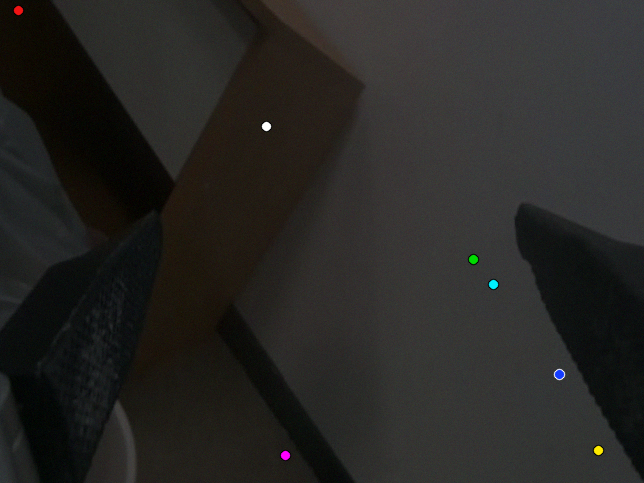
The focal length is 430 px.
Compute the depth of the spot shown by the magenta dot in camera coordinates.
75.4 centimeters
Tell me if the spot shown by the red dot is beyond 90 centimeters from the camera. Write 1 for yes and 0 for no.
0
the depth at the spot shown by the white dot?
48.9 centimeters
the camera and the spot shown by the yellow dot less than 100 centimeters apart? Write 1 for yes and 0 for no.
1
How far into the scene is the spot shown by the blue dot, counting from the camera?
63.6 centimeters
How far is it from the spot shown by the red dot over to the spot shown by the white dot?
42.9 centimeters
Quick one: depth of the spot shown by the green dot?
66.0 centimeters
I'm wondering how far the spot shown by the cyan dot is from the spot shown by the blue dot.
13.0 centimeters
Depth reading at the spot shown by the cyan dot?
65.5 centimeters
